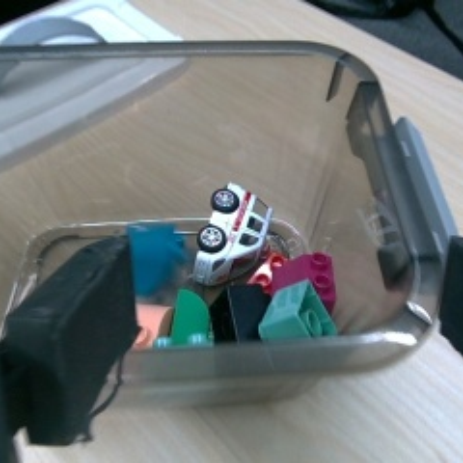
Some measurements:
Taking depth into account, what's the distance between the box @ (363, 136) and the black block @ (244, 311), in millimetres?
98 mm
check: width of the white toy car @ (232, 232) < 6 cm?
Yes
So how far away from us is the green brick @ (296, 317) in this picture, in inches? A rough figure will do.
7 in
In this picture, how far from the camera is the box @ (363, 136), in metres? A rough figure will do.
0.19 m
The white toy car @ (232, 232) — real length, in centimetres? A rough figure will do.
6 cm
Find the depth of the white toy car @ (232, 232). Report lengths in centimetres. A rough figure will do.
25 cm
